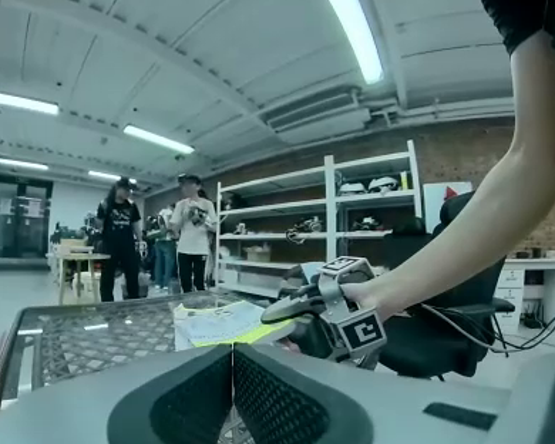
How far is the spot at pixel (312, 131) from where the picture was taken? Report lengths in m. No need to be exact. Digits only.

3.3

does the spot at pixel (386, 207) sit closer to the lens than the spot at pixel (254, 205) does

Yes.

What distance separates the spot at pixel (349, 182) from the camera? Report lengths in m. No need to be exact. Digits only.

3.2

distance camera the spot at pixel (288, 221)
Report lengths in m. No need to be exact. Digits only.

3.6

